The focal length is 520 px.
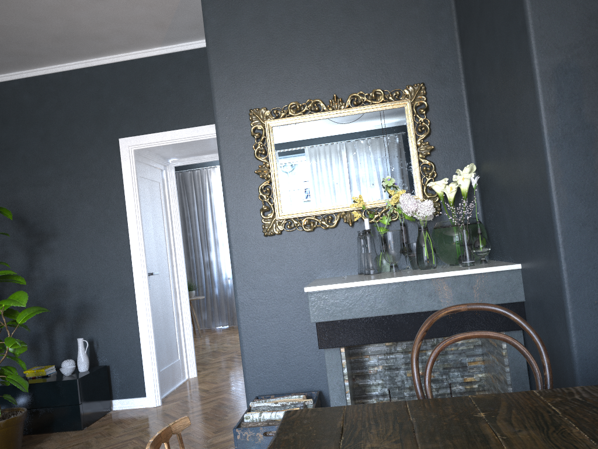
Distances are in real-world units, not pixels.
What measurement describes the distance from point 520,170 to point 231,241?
168 centimetres

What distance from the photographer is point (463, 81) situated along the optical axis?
2990mm

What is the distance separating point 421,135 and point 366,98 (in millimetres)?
388

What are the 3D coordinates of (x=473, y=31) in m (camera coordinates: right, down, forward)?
(0.90, -1.03, 2.66)

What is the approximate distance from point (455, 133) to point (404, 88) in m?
0.39

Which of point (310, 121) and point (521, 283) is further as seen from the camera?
point (310, 121)

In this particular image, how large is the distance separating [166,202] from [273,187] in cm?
247

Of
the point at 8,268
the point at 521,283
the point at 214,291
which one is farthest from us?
the point at 214,291

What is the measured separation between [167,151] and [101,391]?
220 cm

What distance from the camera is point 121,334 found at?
4408mm

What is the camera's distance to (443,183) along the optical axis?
111 inches

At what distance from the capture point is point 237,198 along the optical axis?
10.3 ft

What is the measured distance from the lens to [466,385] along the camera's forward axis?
291 cm

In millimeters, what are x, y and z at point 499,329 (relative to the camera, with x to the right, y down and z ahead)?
(917, 443, 2375)

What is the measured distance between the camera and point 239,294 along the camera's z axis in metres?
3.13

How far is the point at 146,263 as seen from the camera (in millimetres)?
4403

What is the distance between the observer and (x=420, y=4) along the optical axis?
9.94ft

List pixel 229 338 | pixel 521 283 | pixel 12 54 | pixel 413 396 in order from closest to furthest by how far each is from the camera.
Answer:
pixel 521 283 < pixel 413 396 < pixel 12 54 < pixel 229 338

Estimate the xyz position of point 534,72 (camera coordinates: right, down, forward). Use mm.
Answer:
(860, -586, 1890)

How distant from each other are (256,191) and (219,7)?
3.80 feet

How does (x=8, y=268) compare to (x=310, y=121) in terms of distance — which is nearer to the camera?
(x=310, y=121)

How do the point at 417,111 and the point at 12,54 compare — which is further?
the point at 12,54

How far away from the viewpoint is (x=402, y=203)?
261 centimetres
